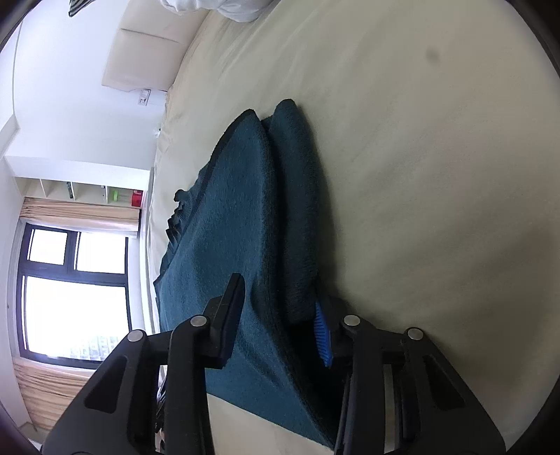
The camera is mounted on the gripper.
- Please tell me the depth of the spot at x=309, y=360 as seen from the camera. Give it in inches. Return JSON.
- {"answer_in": 3.7}
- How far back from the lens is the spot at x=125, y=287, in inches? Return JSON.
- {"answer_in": 79.2}
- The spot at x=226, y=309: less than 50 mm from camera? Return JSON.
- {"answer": false}
